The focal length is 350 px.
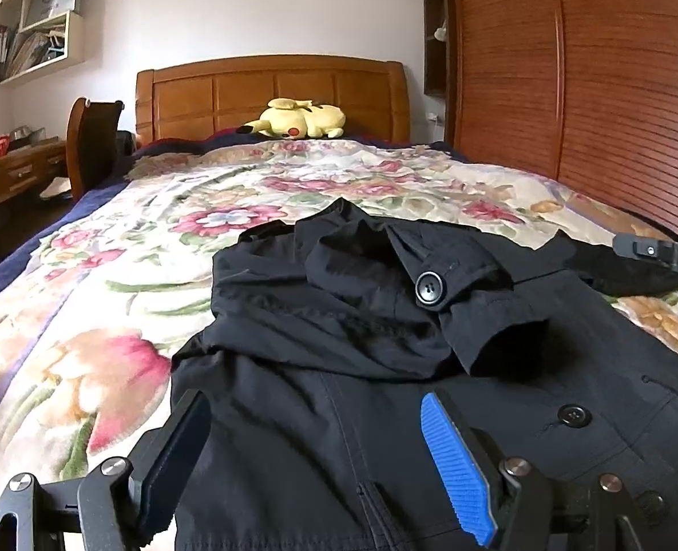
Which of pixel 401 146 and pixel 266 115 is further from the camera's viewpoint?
pixel 401 146

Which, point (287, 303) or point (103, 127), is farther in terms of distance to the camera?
point (103, 127)

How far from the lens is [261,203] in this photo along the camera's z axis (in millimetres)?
703

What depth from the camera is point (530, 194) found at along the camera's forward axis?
30.48 inches

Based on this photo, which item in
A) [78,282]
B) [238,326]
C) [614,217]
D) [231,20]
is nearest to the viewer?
[238,326]

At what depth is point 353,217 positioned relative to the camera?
1.771ft

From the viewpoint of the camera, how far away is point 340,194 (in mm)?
793

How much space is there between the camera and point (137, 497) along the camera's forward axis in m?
0.056

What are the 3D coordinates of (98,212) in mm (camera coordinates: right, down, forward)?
(-587, -170, 721)

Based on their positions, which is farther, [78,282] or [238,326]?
[78,282]

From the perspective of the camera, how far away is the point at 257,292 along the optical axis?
1.041 feet

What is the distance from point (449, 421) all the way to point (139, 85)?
1.963 m

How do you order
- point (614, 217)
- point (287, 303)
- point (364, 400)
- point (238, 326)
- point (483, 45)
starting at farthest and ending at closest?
point (483, 45) > point (614, 217) > point (287, 303) > point (238, 326) > point (364, 400)

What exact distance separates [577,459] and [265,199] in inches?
27.87

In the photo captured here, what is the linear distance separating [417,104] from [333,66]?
1.807 feet

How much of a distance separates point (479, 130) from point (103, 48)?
1.946 m

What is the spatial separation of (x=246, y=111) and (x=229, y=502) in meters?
1.768

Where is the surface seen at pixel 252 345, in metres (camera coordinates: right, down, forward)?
(-0.064, 0.051, 0.250)

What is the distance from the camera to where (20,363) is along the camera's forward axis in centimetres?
22.7

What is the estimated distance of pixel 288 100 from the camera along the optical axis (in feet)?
4.989

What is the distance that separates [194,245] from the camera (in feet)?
1.598

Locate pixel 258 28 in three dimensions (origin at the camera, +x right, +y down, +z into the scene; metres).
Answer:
(-0.393, -1.322, 1.506)

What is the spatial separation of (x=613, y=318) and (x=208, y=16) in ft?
6.678
